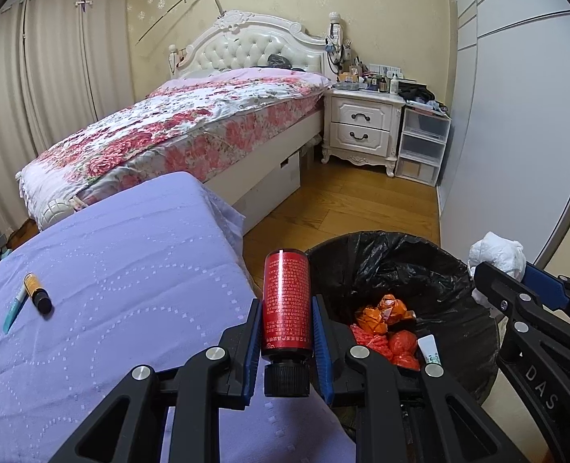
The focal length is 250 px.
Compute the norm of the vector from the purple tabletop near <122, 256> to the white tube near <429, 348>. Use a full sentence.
The 3D distance between the purple tabletop near <122, 256> and the white tube near <429, 348> comes to 38.2 cm.

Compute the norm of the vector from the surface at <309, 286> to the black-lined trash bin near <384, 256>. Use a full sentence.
The 3D distance between the surface at <309, 286> and the black-lined trash bin near <384, 256> comes to 23.6 cm.

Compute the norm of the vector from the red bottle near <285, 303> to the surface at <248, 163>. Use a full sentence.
The 3D distance between the red bottle near <285, 303> and the surface at <248, 163> comes to 95.9 cm.

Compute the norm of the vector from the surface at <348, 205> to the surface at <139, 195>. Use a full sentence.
The 3D distance between the surface at <348, 205> and the surface at <139, 195> comes to 119.5 cm.

